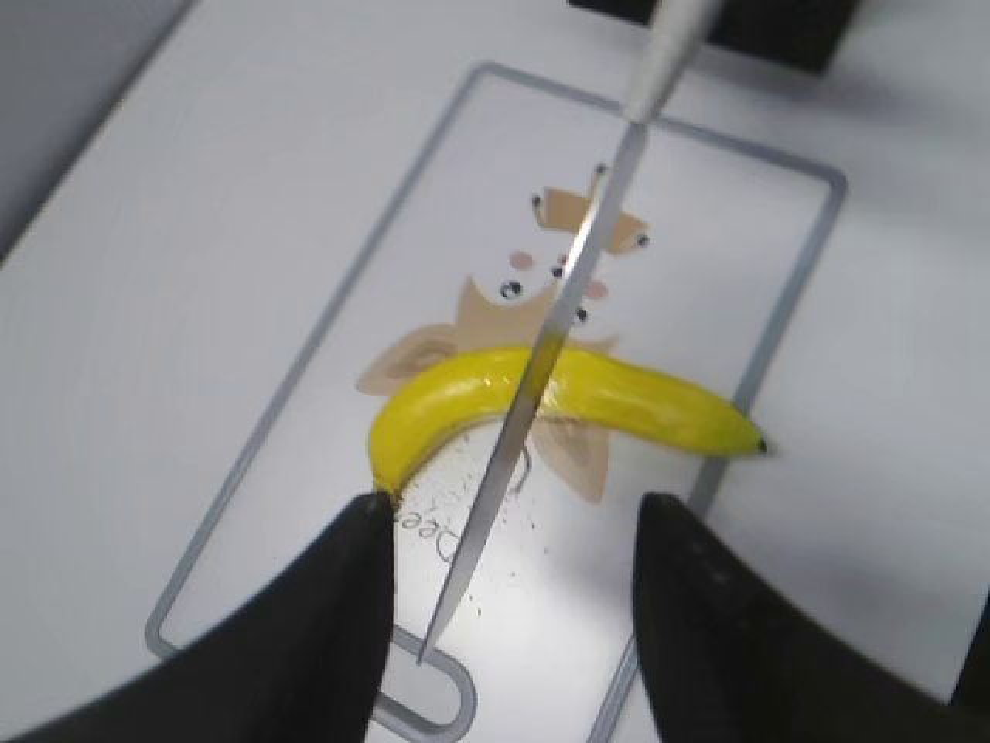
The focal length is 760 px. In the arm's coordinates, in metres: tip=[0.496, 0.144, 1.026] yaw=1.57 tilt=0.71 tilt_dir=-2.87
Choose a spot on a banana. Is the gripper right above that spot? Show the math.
Banana: at (650, 406)
Going straight down, the gripper lands at: (626, 589)
Error right in the image: about 0.017 m
Error up in the image: about 0.081 m
Image right, in the arm's axes = (cos(yaw), sin(yaw)) = (cos(1.57), sin(1.57)) = (0.001, 1.000)
Image up, in the arm's axes = (-sin(yaw), cos(yaw)) = (-1.000, 0.001)
Move = error right * image right + error up * image up = 0.017 * (0.001, 1.000) + 0.081 * (-1.000, 0.001) = (-0.081, 0.017) m
New position = tip + move = (0.496, 0.144) + (-0.081, 0.017) = (0.415, 0.161) m
Length of the move = sqrt((-0.081)^2 + 0.017^2) = 0.083 m
Lined up (within 0.02 m)? 0.083 >= 0.02, so no
